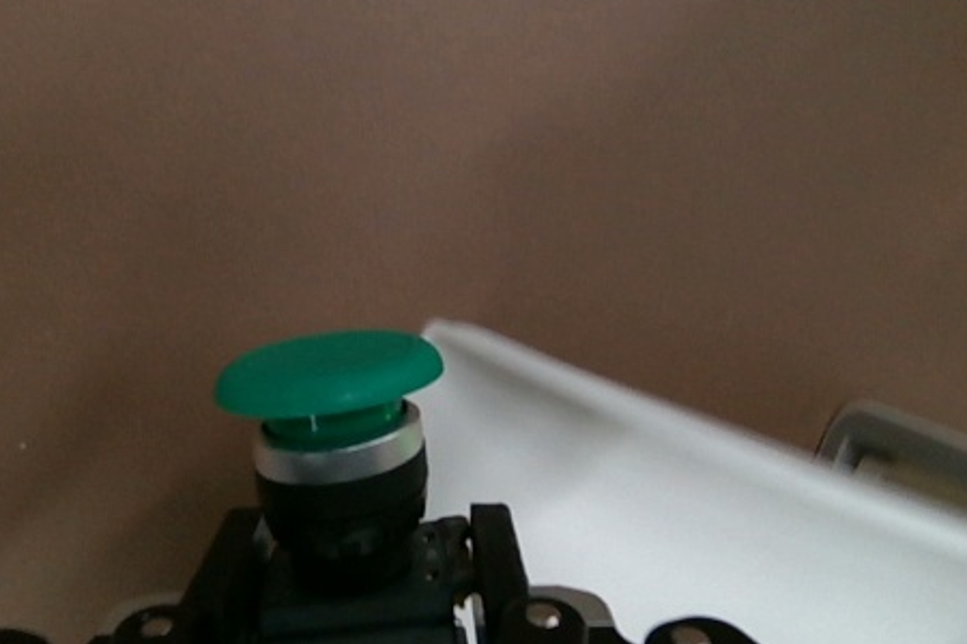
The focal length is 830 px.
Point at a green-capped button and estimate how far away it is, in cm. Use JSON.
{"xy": [327, 391], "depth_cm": 12.9}
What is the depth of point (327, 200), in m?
0.289
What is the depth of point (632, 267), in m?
0.299
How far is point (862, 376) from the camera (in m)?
0.310
